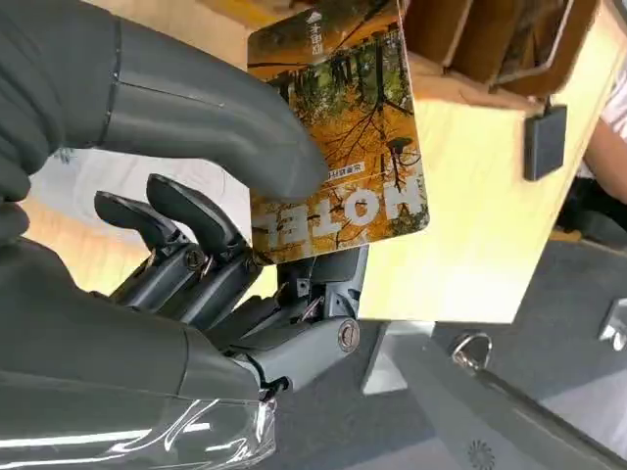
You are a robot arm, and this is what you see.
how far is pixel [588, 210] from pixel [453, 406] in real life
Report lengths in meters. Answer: Somewhere around 0.78 meters.
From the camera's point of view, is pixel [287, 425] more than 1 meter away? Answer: yes
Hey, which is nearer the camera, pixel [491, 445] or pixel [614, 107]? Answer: Pixel [614, 107], by the look of it.
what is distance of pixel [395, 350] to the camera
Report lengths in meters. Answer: Around 1.60 meters.
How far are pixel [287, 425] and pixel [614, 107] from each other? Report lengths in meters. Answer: It's about 1.36 meters.
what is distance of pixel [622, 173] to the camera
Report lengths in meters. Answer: The camera is 0.78 meters from pixel [622, 173].
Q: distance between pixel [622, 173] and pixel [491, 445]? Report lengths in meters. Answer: That's roughly 0.87 meters.
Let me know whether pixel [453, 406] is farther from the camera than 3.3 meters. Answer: no
